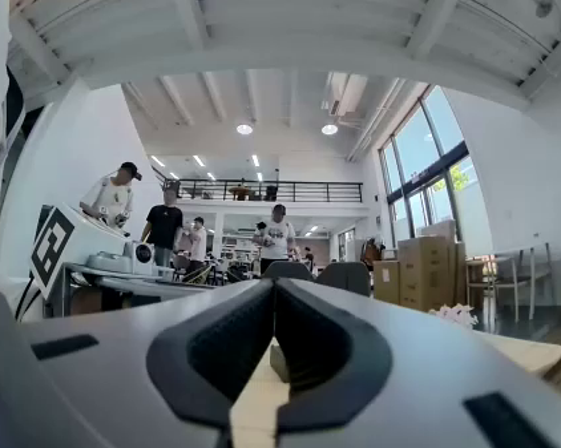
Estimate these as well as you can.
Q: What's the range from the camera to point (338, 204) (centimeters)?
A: 698.8 cm
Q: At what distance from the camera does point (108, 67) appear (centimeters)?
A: 117.7 cm
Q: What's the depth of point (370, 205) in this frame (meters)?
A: 6.641 m
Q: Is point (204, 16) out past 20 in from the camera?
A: Yes
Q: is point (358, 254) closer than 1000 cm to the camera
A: Yes
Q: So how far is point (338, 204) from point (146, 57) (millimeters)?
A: 6705 mm
